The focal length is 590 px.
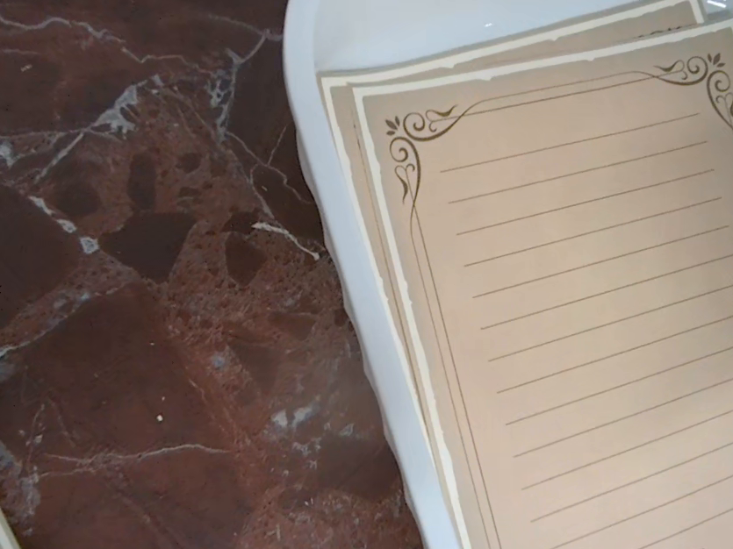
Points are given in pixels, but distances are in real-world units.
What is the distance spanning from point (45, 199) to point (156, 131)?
0.147 ft

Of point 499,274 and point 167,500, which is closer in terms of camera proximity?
point 167,500

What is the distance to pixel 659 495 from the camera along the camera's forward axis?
0.787 feet

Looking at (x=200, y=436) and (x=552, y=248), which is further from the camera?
(x=552, y=248)

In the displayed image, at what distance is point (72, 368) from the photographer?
0.195 metres

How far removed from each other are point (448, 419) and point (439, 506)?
0.075 m

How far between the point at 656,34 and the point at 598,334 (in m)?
0.128

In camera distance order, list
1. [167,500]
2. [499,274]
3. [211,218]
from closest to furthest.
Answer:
1. [167,500]
2. [211,218]
3. [499,274]

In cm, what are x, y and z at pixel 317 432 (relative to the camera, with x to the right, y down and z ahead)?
(-1.8, 5.5, 21.3)

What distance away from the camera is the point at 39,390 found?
7.53 inches

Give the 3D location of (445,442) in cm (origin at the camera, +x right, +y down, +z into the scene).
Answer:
(2.9, 6.0, 21.9)

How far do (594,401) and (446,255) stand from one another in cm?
8.2

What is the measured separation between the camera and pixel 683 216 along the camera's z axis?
264mm

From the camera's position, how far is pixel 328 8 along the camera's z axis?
0.575 ft

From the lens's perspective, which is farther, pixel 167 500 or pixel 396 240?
pixel 396 240

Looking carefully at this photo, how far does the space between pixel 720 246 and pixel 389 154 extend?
15.3 cm

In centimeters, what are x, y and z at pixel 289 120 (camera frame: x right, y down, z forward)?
(-3.0, -5.4, 23.0)

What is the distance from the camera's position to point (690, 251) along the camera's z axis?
263 millimetres

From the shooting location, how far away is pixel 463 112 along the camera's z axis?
0.800ft

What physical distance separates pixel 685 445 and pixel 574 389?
55 mm

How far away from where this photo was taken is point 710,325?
26.0 cm

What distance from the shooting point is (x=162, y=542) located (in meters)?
0.193

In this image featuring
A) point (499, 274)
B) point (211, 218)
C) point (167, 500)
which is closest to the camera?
point (167, 500)
